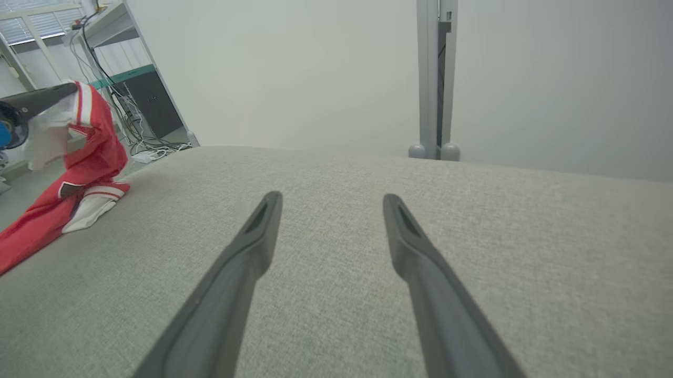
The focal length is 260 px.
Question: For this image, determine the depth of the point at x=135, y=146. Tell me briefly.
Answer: 75.1 inches, roughly.

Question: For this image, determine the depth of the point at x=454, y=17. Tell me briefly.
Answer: 17.7 inches from the camera.

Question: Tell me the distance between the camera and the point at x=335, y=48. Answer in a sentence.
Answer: The depth is 22.7 inches.

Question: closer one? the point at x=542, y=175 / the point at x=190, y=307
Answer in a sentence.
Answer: The point at x=190, y=307 is closer to the camera.

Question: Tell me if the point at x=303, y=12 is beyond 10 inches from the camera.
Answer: Yep.

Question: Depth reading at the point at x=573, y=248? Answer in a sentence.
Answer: The camera is 6.7 inches from the point at x=573, y=248.

